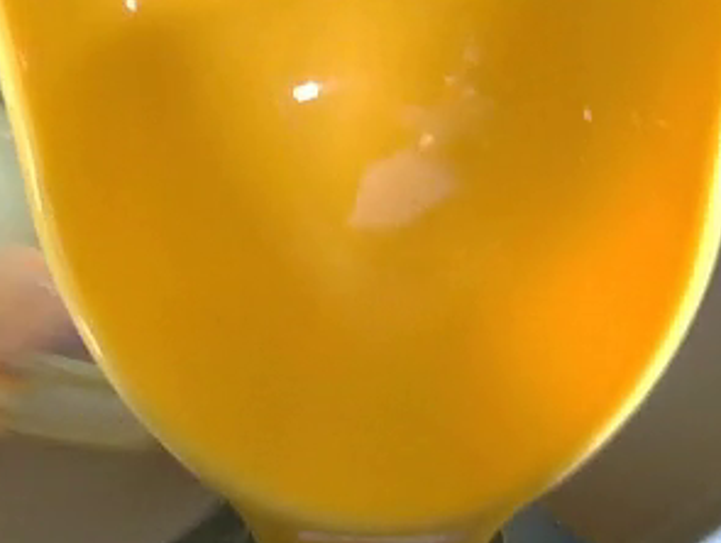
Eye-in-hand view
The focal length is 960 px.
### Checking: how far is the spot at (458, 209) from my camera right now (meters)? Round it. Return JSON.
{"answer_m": 0.10}

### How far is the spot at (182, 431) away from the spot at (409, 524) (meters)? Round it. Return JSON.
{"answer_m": 0.02}

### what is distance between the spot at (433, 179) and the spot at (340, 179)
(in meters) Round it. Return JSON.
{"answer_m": 0.01}

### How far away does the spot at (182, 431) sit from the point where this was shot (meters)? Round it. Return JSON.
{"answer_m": 0.09}

